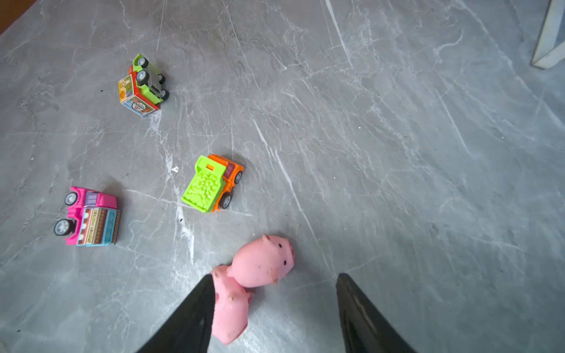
Q1. I'd like the distance from the camera to the point at x=215, y=176.
(A) 16.0 centimetres (B) 9.2 centimetres (C) 27.7 centimetres (D) 5.3 centimetres
A1. A

Q2. What is the depth value of the point at x=182, y=276?
(A) 24.9 centimetres (B) 36.8 centimetres (C) 54.3 centimetres (D) 16.9 centimetres
A2. D

Q3. Give me the direct distance from the point at x=485, y=306 to the point at x=370, y=213.
(A) 17.2 centimetres (B) 9.1 centimetres (C) 4.8 centimetres (D) 2.5 centimetres
A3. B

Q4. What's the camera depth reading for the point at x=370, y=213?
(A) 8.6 centimetres (B) 16.4 centimetres
A4. B

Q5. Distance of the point at x=485, y=306 from the lens?
(A) 27.1 centimetres (B) 13.7 centimetres
A5. B

Q6. For the point at x=223, y=215 and the point at x=270, y=326, how much farther from the camera is the first?
A6. 2.9 centimetres

Q7. Please compute the straight-line distance between the point at x=223, y=215 and the point at x=445, y=217.
(A) 18.2 centimetres (B) 9.6 centimetres
A7. A

